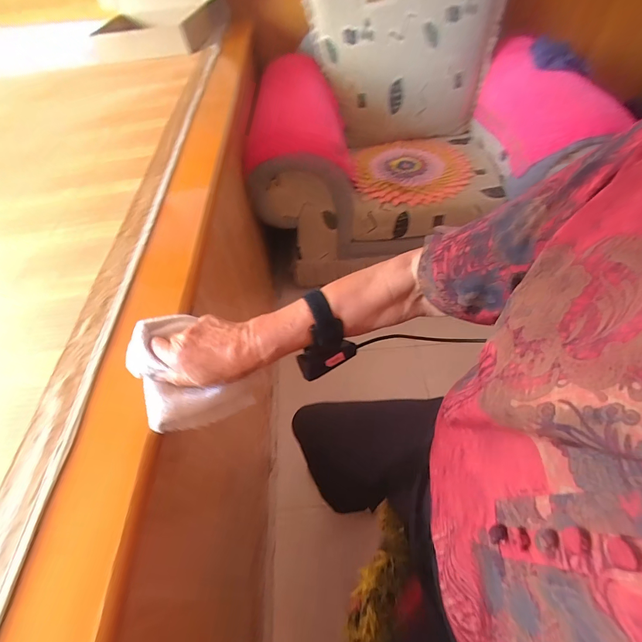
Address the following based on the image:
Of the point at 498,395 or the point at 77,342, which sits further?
the point at 77,342

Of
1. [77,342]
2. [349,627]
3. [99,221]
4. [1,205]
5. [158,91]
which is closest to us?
[77,342]

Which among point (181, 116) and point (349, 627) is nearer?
point (349, 627)

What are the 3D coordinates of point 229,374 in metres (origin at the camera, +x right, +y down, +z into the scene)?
(-0.095, 0.055, 0.368)

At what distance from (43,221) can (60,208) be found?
0.035 metres

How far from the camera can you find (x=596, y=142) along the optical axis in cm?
91.5

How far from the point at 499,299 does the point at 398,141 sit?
3.779 ft

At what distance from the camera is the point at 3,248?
56.3 cm

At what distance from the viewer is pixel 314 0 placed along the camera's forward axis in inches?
41.18

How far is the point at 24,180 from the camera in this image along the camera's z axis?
2.332ft

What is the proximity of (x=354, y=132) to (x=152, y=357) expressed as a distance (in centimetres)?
117.4

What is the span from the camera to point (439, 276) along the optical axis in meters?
0.333

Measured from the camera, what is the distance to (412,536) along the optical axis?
0.463m

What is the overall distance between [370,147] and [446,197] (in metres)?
0.379

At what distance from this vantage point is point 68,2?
123.0 centimetres

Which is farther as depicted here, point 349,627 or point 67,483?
point 349,627

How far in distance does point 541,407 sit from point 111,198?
0.693m

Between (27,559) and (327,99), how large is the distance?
4.226 ft

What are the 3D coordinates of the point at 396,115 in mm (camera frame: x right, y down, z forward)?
(258, -703, 1211)

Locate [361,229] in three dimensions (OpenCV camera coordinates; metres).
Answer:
(0.128, -0.291, 1.124)

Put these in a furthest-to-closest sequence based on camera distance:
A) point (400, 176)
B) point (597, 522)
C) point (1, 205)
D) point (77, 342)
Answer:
1. point (400, 176)
2. point (1, 205)
3. point (77, 342)
4. point (597, 522)

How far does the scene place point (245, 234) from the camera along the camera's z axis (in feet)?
3.692

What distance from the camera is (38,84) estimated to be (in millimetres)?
992
